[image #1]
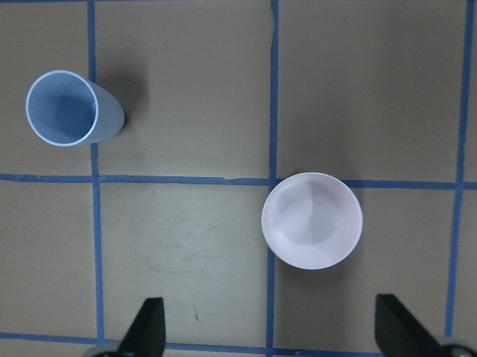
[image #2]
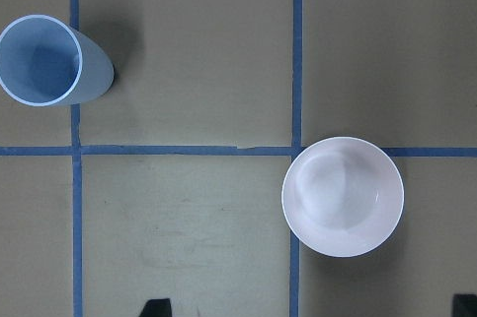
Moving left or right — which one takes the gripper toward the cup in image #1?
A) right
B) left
B)
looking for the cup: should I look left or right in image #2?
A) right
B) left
B)
